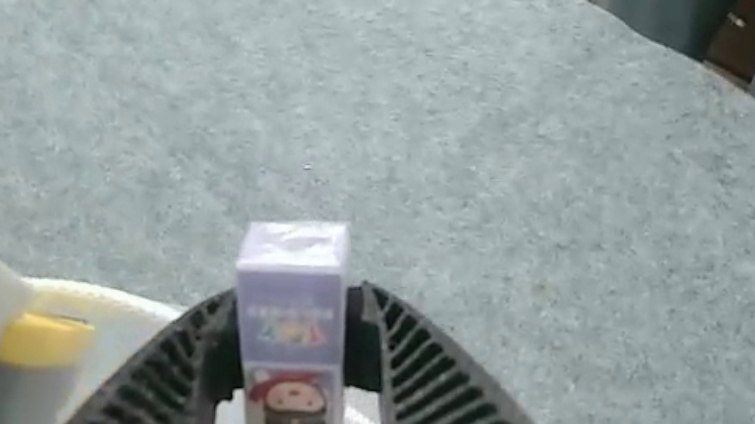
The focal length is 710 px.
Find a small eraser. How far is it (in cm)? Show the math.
Position in the image: (292, 265)
Edge pixels: (245, 390), (342, 390)
Size in the image = 342 - 245 = 97 px
Actual size ≈ 1.7 cm
Depth = focal length * actual size / size in the image = 710 * 1.7 / 97 = 12.4 cm
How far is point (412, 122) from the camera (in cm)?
44.1
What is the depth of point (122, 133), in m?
0.444
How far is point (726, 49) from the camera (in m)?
1.074
